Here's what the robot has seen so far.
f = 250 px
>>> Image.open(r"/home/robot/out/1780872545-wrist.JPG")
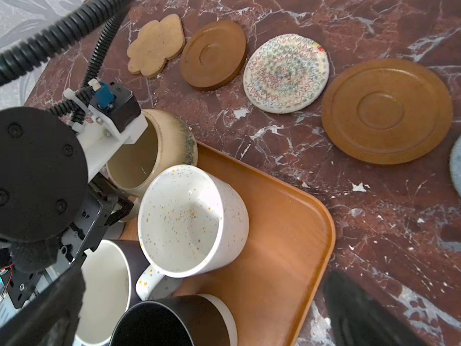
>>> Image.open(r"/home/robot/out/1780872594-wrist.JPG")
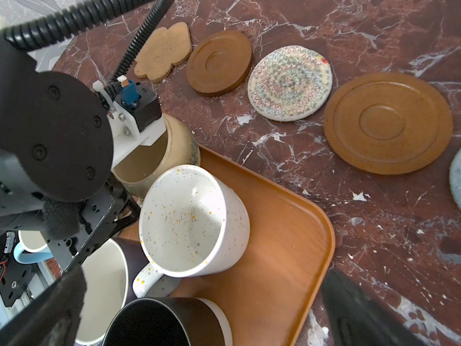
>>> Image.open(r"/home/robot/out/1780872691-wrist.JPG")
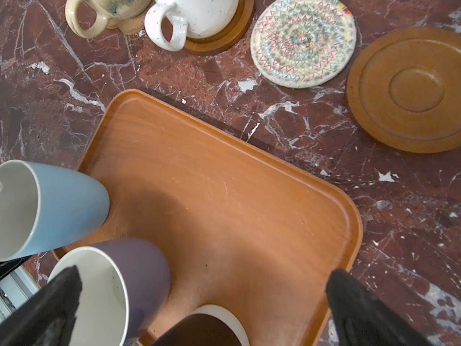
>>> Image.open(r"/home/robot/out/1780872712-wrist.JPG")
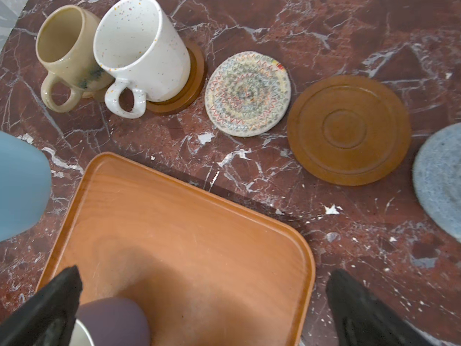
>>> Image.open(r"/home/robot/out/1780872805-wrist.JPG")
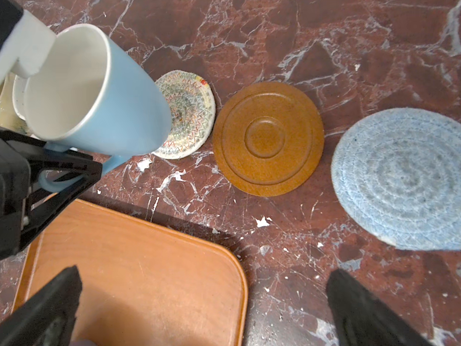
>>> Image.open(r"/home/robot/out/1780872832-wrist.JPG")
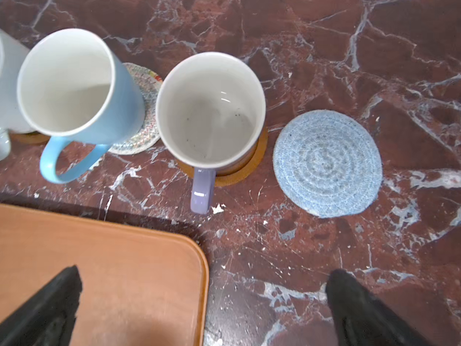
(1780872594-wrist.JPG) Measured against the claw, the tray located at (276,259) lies right.
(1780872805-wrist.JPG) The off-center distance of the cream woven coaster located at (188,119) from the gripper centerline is 0.010 m to the left.
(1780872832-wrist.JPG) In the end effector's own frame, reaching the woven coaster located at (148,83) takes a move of 0.058 m to the left, 0.006 m up and 0.236 m forward.
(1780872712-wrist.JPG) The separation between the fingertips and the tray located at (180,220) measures 0.208 m.
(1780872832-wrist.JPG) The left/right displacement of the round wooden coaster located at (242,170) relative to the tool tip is 0.048 m to the right.
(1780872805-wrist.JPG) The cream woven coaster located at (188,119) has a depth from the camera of 0.296 m.
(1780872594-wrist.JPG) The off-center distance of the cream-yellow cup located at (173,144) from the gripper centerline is 0.024 m to the left.
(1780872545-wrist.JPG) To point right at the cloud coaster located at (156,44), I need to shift 0.073 m to the left and 0.024 m up.
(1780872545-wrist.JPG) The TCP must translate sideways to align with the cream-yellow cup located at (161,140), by 0.036 m to the left.
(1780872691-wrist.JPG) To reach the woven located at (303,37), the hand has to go right.
